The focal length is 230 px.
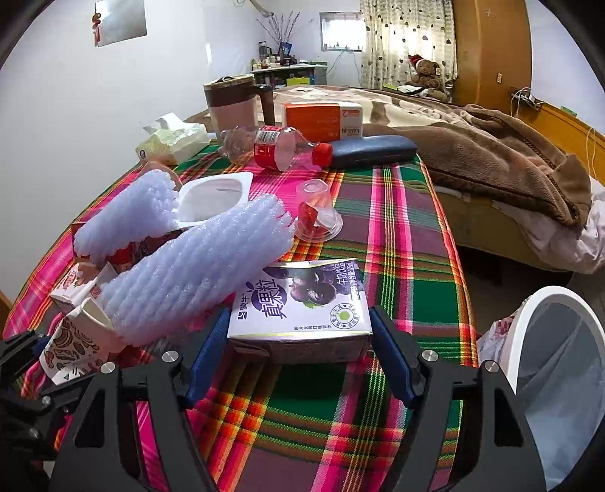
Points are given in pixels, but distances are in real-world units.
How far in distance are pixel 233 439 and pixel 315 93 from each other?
155.6 cm

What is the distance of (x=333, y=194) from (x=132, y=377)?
235 millimetres

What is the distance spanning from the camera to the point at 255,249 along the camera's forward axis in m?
0.107

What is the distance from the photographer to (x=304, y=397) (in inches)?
4.27

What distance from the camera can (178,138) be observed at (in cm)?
33.9

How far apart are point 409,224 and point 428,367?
0.160 metres

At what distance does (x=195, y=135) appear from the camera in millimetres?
367

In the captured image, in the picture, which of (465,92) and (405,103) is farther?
(465,92)

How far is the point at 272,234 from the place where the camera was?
0.107 m

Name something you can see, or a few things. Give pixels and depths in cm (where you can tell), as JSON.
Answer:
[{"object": "crushed bottle", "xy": [273, 147], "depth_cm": 25.8}, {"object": "liner", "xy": [560, 352]}, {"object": "plastic cup", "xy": [317, 212], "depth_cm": 18.1}, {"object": "foam net", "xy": [197, 272]}, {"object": "brown blanket", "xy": [491, 151]}, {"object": "purple milk carton", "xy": [302, 303], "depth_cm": 11.2}]

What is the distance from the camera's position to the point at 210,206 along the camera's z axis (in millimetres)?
147

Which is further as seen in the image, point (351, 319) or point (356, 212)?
point (356, 212)

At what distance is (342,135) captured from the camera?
1.114 feet

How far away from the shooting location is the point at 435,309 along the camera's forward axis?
0.138 metres

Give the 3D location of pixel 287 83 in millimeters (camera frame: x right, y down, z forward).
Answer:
(-103, -1749, 1982)

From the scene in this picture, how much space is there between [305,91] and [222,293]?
5.310 feet

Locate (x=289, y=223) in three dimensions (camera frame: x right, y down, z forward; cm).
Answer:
(-0.4, -1.3, 11.0)

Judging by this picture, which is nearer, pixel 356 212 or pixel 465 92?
pixel 356 212
